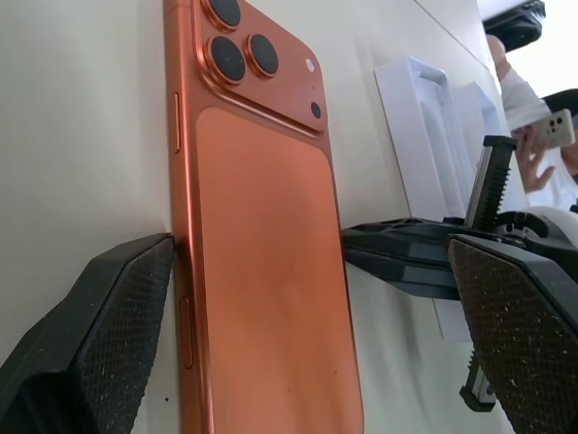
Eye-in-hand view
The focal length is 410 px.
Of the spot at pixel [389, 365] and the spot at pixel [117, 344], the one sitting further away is the spot at pixel [389, 365].
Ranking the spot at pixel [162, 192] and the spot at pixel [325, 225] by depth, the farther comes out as the spot at pixel [325, 225].
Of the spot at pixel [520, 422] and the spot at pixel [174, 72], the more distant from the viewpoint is the spot at pixel [174, 72].
